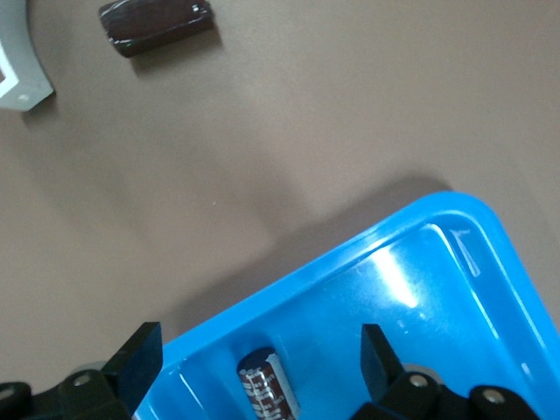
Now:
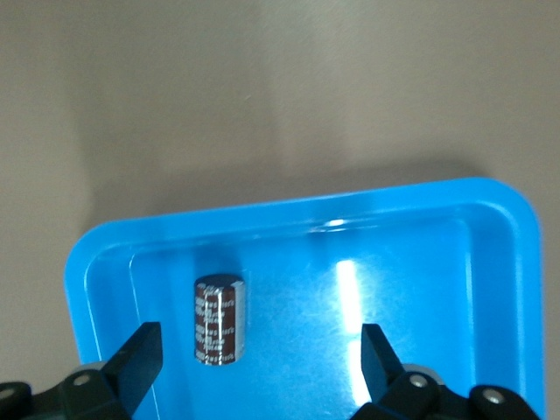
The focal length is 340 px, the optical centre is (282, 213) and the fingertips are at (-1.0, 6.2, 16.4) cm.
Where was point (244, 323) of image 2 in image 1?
[289, 386]
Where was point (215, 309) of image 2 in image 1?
[262, 387]
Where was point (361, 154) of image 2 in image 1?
[327, 207]
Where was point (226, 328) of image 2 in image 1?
[277, 398]
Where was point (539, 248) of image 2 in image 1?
[505, 233]
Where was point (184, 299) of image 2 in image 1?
[235, 386]
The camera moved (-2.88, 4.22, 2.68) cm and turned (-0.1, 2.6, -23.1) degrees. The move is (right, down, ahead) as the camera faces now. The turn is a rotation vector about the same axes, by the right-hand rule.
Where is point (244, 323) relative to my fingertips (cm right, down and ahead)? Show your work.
Same point in image 1: (289, 386)
Lens distortion: small
With the camera's turn undone = (289, 386) rotated by (0.1, -2.6, 23.1) degrees = (205, 372)
Parallax in y = 372 - 323 = 49 px
Pixels from centre = 372 - 213 = 159 px
Depth = (focal length · move down - pixels from centre · move ahead) / parallax = (340 · 4.22 - 159 · 2.68) / 49 = (1434.8 - 426.12) / 49 = 1008.68 / 49 = 20.6 cm
Right of the camera = (x - centre x) · depth / focal length = (244 - 282) · 20.6 / 340 = -2.3 cm
Down from the camera = (y - centre y) · depth / focal length = (323 - 213) · 20.6 / 340 = 6.7 cm
From the fingertips = (right, down, depth) - fingertips = (-2.3, 6.7, 20.6) - (-1.0, 6.2, 16.4) = (-1.3, 0.5, 4.2) cm
Between the fingers? no
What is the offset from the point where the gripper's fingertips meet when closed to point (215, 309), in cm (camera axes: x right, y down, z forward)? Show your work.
Same point in image 1: (262, 387)
Lens distortion: small
With the camera's turn undone = (262, 387) rotated by (0.1, -2.6, 23.1) degrees = (180, 363)
Parallax in y = 363 - 309 = 54 px
Pixels from centre = 363 - 213 = 150 px
Depth = (focal length · move down - pixels from centre · move ahead) / parallax = (340 · 4.22 - 150 · 2.68) / 54 = (1434.8 - 402) / 54 = 1032.8 / 54 = 19.1 cm
Right of the camera = (x - centre x) · depth / focal length = (215 - 282) · 19.1 / 340 = -3.8 cm
Down from the camera = (y - centre y) · depth / focal length = (309 - 213) · 19.1 / 340 = 5.4 cm
From the fingertips = (right, down, depth) - fingertips = (-3.8, 5.4, 19.1) - (-1.0, 6.2, 16.4) = (-2.8, -0.8, 2.7) cm
Between the fingers? no
